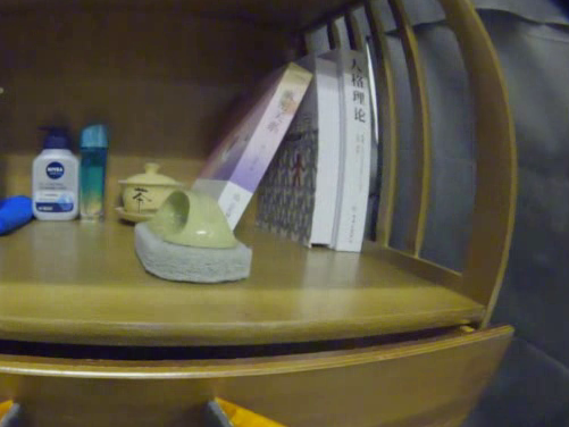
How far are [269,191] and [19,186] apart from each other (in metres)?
0.340

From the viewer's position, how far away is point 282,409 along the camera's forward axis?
0.480 ft

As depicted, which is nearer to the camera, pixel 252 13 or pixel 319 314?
pixel 319 314

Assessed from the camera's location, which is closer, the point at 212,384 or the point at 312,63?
the point at 212,384

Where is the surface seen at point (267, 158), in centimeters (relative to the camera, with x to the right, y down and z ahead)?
(-1.5, -6.3, 37.9)

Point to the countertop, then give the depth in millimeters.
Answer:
(19,287), 164 millimeters

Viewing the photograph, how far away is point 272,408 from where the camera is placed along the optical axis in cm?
14.4

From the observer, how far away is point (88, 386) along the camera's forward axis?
0.108 meters

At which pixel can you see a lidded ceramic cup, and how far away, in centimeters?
(145, 187), 40.2 centimeters

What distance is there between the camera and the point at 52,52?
1.307ft

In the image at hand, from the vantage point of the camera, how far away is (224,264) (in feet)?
0.762

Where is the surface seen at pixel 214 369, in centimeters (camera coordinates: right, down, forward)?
(-2.4, 7.0, 13.4)

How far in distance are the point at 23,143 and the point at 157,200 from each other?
21.2cm

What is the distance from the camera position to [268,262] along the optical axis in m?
0.311

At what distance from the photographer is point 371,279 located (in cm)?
30.4

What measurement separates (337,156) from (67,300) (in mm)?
326

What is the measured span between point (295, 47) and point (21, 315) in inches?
22.45

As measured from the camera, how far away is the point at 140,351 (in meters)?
0.150

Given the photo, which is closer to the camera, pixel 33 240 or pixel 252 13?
pixel 33 240
